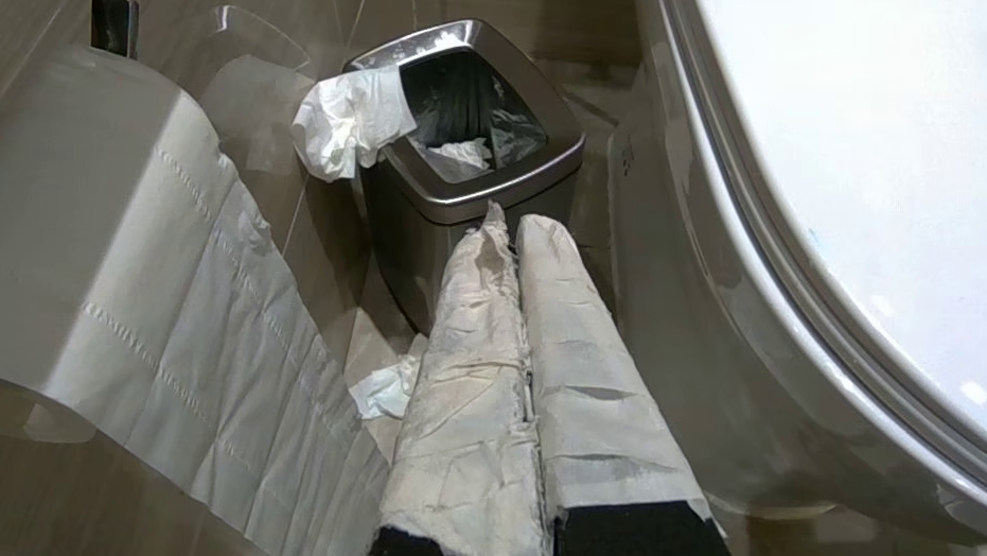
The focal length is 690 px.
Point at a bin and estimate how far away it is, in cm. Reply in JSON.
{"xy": [466, 197], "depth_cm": 56.3}
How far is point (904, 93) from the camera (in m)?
0.405
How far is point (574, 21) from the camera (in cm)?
101.3
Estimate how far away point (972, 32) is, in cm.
43.0
